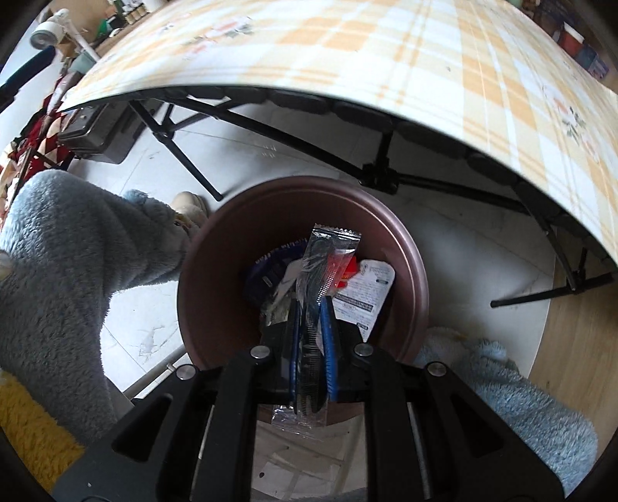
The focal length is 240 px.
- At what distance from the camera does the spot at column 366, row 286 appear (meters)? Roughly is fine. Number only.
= 0.28
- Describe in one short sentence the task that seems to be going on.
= A clear plastic wrapper is being dropped into a bin with a gripper.
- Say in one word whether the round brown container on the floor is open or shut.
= Open
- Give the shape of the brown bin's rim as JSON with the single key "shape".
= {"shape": "round"}
